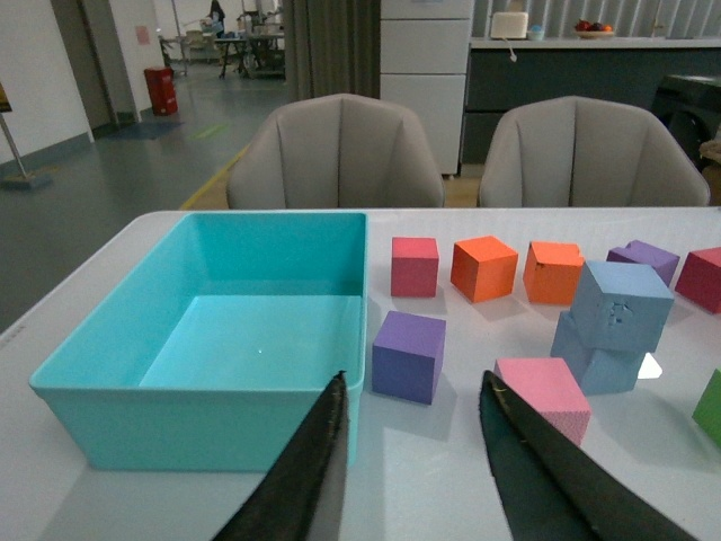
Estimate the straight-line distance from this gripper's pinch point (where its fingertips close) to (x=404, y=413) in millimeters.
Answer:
341

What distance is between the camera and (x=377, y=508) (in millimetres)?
339

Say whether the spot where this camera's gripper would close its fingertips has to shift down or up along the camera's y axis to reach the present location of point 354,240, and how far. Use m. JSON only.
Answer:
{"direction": "up", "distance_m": 0.069}

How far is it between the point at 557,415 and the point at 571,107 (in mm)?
945

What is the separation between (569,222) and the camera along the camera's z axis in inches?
32.09

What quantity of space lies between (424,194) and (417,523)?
2.392ft

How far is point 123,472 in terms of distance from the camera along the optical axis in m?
0.371

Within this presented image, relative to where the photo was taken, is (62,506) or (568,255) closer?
(62,506)

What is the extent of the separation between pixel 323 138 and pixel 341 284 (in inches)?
21.69

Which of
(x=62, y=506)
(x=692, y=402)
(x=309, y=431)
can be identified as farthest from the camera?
(x=692, y=402)

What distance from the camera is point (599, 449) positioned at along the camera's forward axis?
15.28 inches

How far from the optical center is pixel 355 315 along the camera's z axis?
560 mm

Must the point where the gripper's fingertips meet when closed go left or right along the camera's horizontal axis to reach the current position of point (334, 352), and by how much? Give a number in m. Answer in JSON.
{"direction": "left", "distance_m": 0.038}

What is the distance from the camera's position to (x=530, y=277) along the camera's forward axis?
0.584m

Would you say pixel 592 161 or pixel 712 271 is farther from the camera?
pixel 592 161

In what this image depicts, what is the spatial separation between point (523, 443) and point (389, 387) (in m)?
0.362

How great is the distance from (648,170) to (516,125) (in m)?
0.315

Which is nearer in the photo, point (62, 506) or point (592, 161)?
point (62, 506)

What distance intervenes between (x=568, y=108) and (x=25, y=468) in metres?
1.172

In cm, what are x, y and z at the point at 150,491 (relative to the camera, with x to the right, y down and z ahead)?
(-16.8, 17.2, 35.6)

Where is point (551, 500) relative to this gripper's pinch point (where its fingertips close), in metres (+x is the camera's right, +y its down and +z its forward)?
(0.021, 0.013, -0.033)

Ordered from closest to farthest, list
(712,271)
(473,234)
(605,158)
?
1. (712,271)
2. (473,234)
3. (605,158)

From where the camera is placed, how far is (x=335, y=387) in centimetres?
9.3

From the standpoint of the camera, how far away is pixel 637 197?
3.370 feet

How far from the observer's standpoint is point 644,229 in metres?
0.789

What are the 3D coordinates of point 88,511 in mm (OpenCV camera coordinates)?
(-210, 181, 345)

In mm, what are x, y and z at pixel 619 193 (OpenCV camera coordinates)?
(604, -195, 1041)
